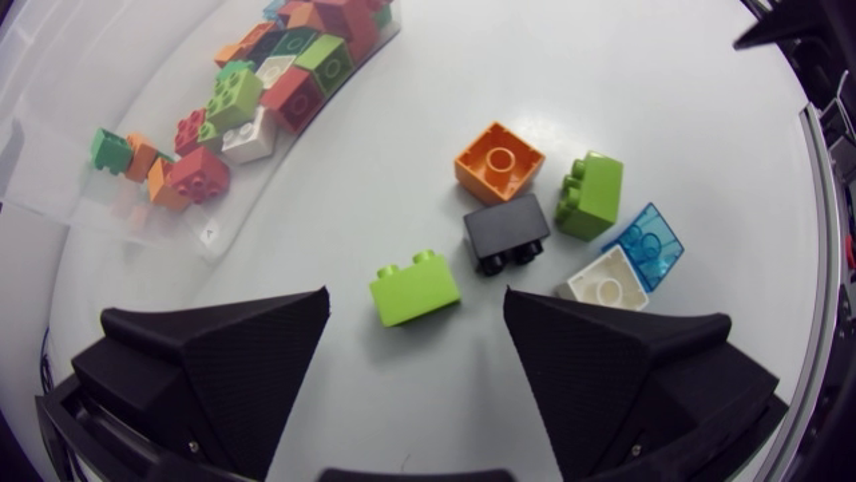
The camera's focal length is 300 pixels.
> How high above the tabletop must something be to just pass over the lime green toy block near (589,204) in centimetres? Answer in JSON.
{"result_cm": 3.1}
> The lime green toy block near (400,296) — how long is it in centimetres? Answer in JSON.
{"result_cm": 3.1}
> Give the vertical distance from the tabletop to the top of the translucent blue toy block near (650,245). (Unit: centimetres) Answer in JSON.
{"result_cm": 2.2}
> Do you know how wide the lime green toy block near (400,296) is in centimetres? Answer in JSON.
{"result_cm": 1.8}
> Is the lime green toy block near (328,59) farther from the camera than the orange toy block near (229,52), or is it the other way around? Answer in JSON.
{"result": "lime green toy block"}
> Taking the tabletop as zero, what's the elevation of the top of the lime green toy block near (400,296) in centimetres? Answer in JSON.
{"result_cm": 3.1}
